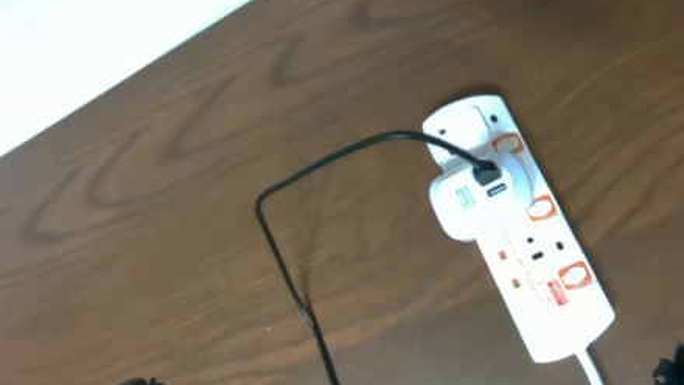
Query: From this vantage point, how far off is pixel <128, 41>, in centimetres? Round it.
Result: It's roughly 52 cm from the lens.
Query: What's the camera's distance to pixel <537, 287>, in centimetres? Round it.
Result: 34 cm.
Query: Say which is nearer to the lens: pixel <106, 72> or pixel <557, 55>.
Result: pixel <557, 55>
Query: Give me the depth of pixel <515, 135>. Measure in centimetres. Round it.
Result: About 37 cm.
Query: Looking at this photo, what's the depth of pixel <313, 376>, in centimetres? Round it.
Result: The depth is 42 cm.
